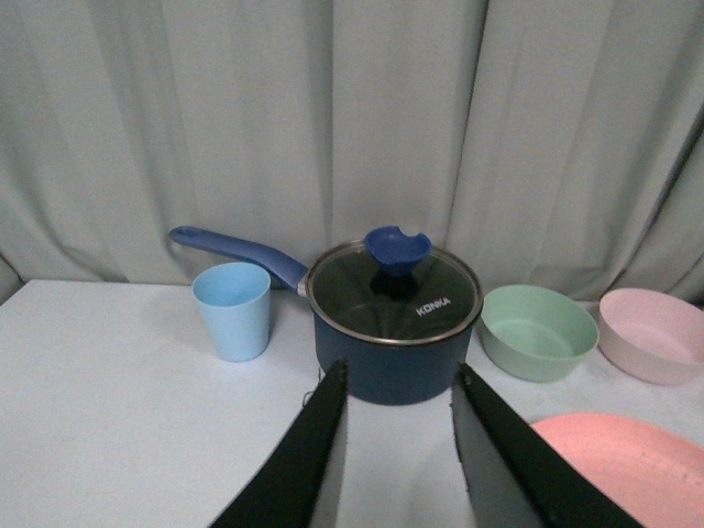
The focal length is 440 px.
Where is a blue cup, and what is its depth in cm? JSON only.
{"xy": [231, 292], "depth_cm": 47.3}
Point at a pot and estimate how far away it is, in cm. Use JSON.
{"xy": [399, 286], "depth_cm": 41.6}
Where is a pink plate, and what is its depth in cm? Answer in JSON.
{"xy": [646, 468], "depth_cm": 35.8}
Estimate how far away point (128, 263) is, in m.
0.540
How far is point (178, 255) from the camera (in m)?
0.530
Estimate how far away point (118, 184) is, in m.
0.455
